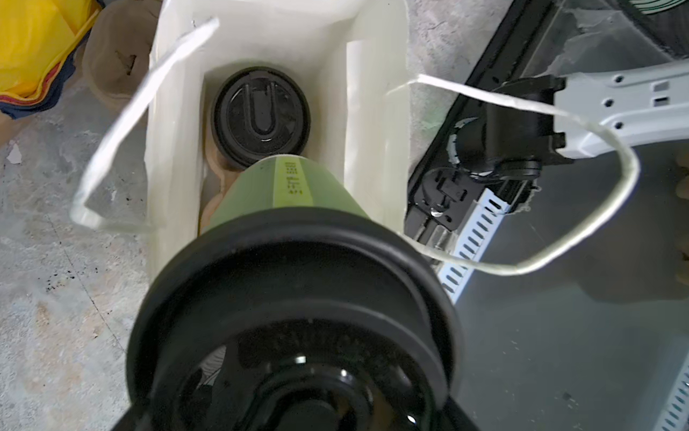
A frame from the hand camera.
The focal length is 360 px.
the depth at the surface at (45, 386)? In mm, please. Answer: approx. 358 millimeters
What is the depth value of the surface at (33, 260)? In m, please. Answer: approx. 0.354 meters
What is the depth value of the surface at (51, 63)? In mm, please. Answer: approx. 320 millimeters
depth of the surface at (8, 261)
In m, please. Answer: approx. 0.346 meters
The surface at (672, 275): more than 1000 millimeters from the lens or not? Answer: no
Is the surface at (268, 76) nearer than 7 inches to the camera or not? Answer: no
